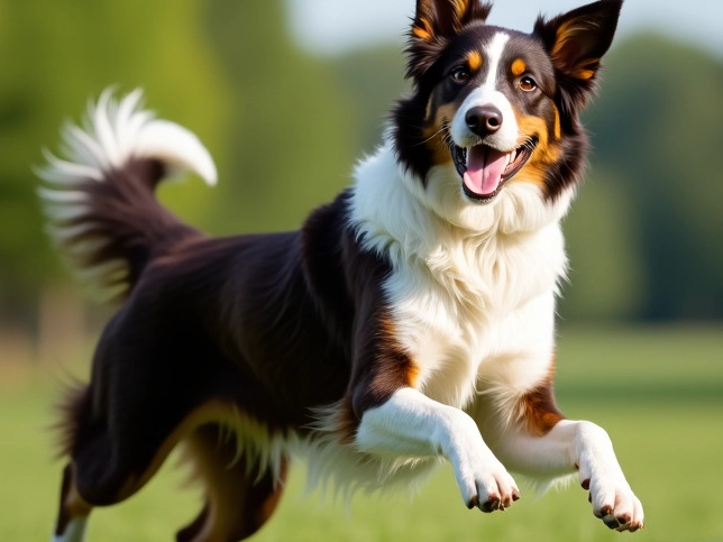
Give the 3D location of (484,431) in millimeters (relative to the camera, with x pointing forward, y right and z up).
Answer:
(5048, 452, -589)

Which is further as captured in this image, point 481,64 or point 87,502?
point 87,502

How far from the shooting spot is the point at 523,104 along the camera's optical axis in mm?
4802

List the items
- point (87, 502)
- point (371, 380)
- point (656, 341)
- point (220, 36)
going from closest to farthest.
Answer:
point (371, 380) → point (87, 502) → point (220, 36) → point (656, 341)

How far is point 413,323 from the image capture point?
4.76 m

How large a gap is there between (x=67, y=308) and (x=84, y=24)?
44.5 ft

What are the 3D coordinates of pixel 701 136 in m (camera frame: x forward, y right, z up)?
(73.70, 18.26, 7.24)

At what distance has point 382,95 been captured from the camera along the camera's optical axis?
79530 mm

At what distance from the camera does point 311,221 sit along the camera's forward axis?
5308 mm

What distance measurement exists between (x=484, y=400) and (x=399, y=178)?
2.84 ft

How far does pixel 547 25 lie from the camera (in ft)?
16.5

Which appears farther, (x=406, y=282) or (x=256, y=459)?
(x=256, y=459)

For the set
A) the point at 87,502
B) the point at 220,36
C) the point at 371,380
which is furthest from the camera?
the point at 220,36

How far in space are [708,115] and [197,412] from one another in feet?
237

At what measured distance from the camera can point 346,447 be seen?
4979mm

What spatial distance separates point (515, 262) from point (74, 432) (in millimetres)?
2150

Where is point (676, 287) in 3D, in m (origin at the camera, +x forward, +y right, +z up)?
(73.78, 16.93, -0.90)

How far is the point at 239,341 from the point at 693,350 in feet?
159

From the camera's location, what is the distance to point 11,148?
27.2 metres

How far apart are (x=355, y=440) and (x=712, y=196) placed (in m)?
69.1

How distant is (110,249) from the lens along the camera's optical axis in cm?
624

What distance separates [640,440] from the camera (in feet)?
57.3
